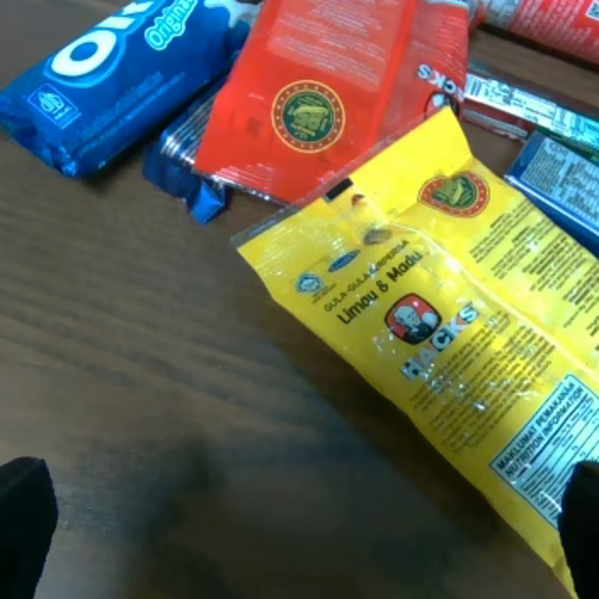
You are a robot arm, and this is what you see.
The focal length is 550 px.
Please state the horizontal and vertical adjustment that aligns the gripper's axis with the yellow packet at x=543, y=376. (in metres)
0.078 m to the right; 0.030 m down
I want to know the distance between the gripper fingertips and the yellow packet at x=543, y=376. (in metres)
0.113 m
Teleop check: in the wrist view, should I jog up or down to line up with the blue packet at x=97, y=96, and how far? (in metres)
0.048 m up
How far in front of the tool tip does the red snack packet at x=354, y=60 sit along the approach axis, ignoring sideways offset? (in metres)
0.170 m
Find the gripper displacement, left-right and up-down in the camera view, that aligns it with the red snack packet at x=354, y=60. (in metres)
0.021 m to the right; 0.059 m up
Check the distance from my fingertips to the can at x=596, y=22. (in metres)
0.289 m
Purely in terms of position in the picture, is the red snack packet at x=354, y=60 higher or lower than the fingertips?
higher
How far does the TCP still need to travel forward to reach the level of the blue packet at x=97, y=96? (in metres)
0.148 m
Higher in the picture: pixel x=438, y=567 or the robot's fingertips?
the robot's fingertips
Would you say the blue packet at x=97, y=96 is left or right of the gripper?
left
